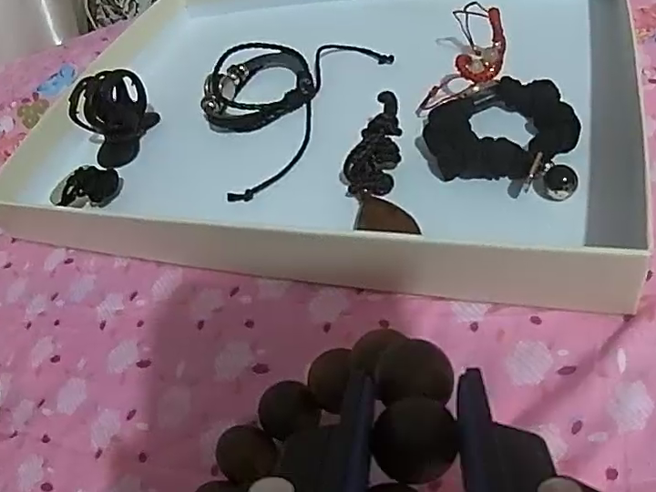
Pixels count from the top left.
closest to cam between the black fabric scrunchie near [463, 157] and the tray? The tray
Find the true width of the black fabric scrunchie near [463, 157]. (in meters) Approx. 0.063 m
